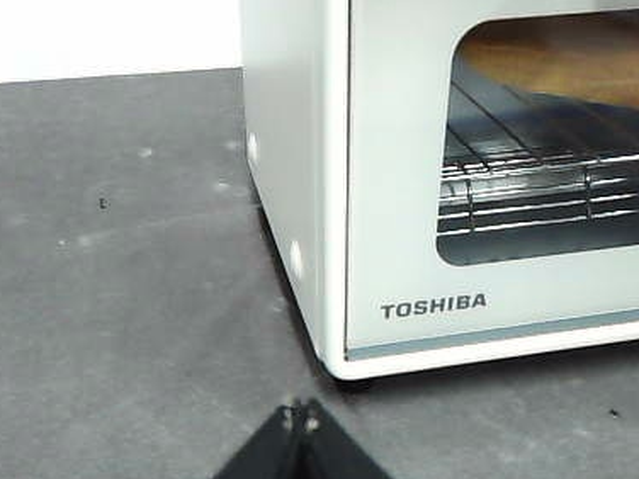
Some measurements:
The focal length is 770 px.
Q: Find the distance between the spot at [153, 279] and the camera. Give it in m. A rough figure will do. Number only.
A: 0.41
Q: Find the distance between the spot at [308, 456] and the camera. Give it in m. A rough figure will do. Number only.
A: 0.11
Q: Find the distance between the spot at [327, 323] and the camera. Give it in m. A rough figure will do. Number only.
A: 0.28
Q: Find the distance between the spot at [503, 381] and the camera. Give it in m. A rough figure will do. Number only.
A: 0.33
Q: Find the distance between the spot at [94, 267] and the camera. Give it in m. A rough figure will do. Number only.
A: 0.42
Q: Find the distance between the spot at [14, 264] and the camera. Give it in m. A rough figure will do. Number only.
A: 0.42
